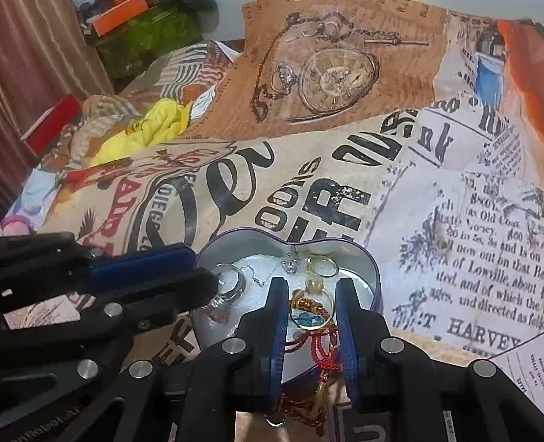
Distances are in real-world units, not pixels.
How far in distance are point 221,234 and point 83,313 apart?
9.7cm

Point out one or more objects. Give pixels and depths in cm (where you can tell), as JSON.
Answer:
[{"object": "silver ring", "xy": [231, 280]}, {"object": "purple heart-shaped tin", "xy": [372, 270], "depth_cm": 14.3}, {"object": "gold ring", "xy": [323, 266]}]

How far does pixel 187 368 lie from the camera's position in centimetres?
7.6

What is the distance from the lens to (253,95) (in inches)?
18.75

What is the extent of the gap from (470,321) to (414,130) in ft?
0.553

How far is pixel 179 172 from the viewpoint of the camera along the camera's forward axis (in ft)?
0.888

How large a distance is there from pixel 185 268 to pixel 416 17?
24.32 inches

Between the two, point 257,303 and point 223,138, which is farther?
point 223,138

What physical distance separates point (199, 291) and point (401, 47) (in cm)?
44.4

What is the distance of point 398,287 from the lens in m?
0.163

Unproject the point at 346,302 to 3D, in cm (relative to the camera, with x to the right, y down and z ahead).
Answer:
(2.5, 2.8, 9.9)

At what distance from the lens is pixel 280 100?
1.435 feet

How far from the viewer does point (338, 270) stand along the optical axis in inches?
6.25

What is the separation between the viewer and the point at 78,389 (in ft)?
0.206

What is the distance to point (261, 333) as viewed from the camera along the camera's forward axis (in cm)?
8.7

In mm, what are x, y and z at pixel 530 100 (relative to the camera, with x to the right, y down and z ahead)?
(389, -185, 309)

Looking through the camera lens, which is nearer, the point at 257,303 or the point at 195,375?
the point at 195,375

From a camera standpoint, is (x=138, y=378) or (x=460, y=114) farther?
(x=460, y=114)
